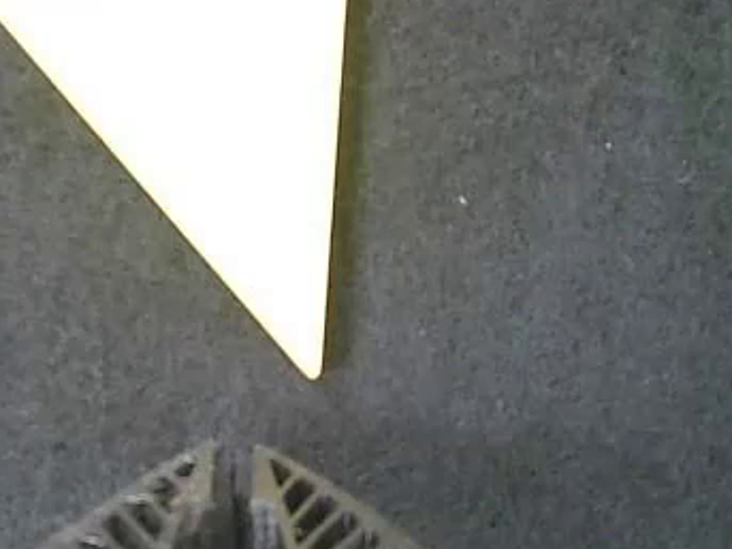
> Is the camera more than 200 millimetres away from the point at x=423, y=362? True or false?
False
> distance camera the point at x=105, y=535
103 millimetres from the camera.
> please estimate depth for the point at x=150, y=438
I'd say 134 millimetres.
